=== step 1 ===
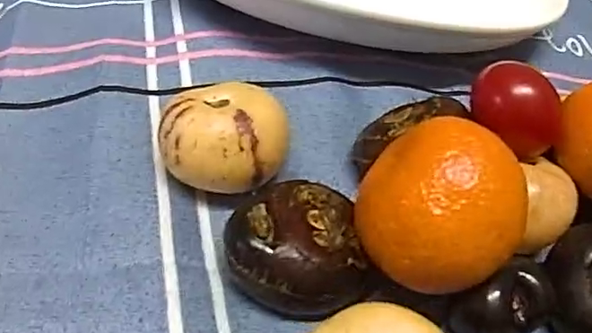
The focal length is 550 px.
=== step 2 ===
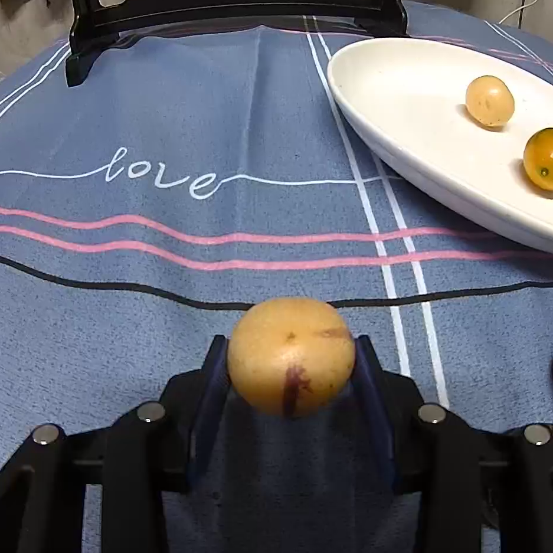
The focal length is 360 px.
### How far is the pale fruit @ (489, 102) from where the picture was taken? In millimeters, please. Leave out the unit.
214

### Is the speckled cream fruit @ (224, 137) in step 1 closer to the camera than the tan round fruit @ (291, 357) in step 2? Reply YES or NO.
NO

